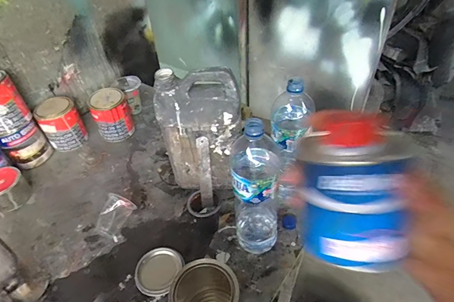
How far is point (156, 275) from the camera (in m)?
0.640
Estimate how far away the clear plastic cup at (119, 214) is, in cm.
72.0
